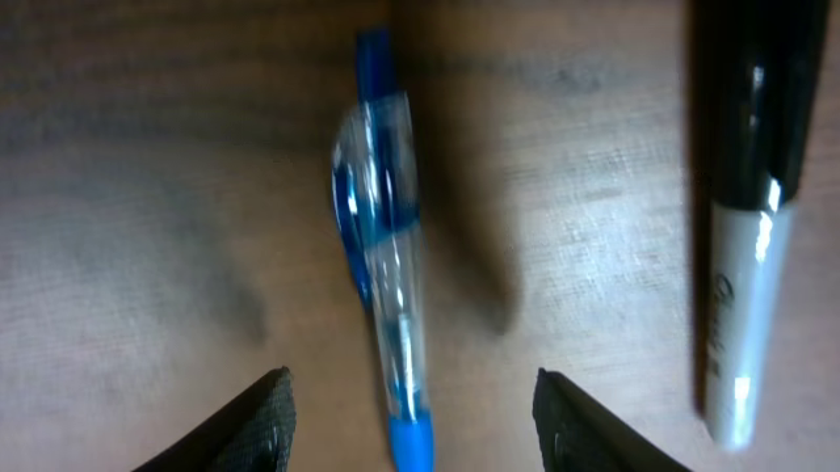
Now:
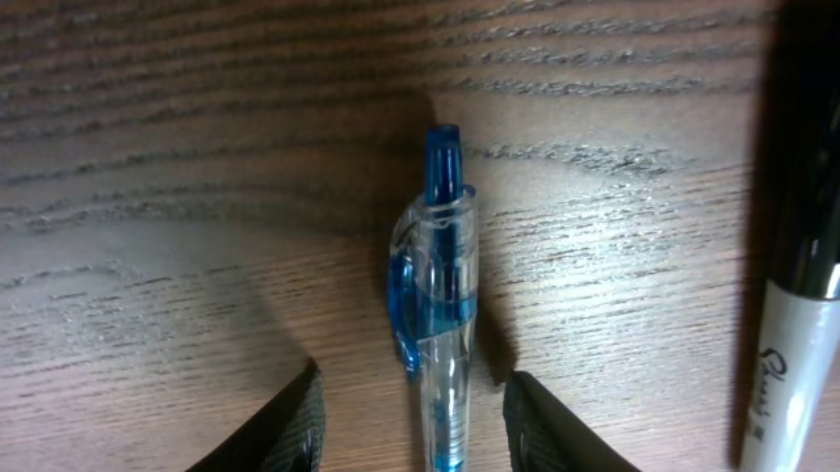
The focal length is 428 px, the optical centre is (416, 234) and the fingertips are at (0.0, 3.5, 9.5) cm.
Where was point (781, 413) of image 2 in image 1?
[734, 344]
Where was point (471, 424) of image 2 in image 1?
[427, 343]
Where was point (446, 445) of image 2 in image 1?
[402, 371]
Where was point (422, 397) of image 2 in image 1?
[376, 321]
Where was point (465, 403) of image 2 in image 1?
[417, 322]
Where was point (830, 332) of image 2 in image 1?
[770, 249]
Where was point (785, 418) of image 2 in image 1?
[738, 350]
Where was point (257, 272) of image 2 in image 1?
[214, 191]
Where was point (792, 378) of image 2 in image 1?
[739, 302]
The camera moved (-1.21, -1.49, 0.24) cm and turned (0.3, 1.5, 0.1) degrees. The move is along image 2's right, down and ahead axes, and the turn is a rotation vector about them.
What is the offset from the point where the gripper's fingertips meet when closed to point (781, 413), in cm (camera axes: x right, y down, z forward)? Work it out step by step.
Match in image 1: (734, 344)
Lens distortion: small
Without the rotation = (734, 344) rotated by (-0.3, -1.5, -0.1) degrees = (718, 344)
Disparity in y = 344 − 413 = -69 px
Pixels from centre = 344 − 234 = 110 px
Depth = (focal length × move down − pixels from centre × move ahead) / disparity = (428 × (-1.49) − 110 × 0.24) / (-69) = (-637.72 − 26.4) / (-69) = -664.12 / (-69) = 9.6 cm
Right of the camera = (x − centre x) × depth / focal length = (781 − 416) × 9.6 / 428 = 8.2 cm
Down from the camera = (y − centre y) × depth / focal length = (413 − 234) × 9.6 / 428 = 4.0 cm
From the fingertips = (right, down, depth) − fingertips = (8.2, 4.0, 9.6) − (0.0, 3.5, 9.5) = (8.2, 0.5, 0.1) cm
Would closing now pinch that exact spot? no
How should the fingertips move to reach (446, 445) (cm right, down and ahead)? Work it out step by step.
Match in image 1: (402, 371)
Lens distortion: small
Without the rotation = (402, 371) rotated by (-0.3, -1.5, -0.1) degrees = (391, 374)
Disparity in y = 374 − 445 = -71 px
Pixels from centre = 374 − 234 = 140 px
Depth = (focal length × move down − pixels from centre × move ahead) / disparity = (428 × (-1.49) − 140 × 0.24) / (-71) = (-637.72 − 33.6) / (-71) = -671.32 / (-71) = 9.5 cm
Right of the camera = (x − centre x) × depth / focal length = (446 − 416) × 9.5 / 428 = 0.7 cm
Down from the camera = (y − centre y) × depth / focal length = (445 − 234) × 9.5 / 428 = 4.7 cm
From the fingertips = (right, down, depth) − fingertips = (0.7, 4.7, 9.5) − (0.0, 3.5, 9.5) = (0.7, 1.2, 0.0) cm
Would closing now pinch that exact spot? maybe
